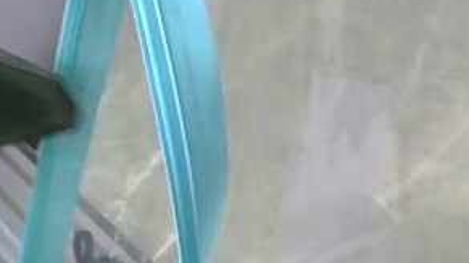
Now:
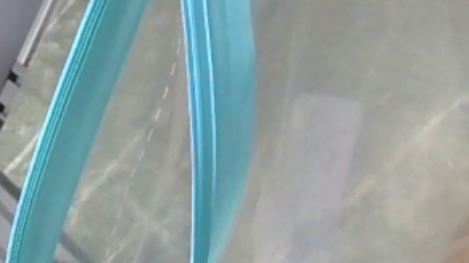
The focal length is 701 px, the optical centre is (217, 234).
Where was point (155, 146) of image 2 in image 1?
hidden
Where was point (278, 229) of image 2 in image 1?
[328, 217]
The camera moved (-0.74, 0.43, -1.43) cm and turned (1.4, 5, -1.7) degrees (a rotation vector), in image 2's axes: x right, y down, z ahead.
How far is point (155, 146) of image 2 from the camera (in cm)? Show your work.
Same point in image 1: hidden, so can't triangulate
Depth ≈ 49.7 cm
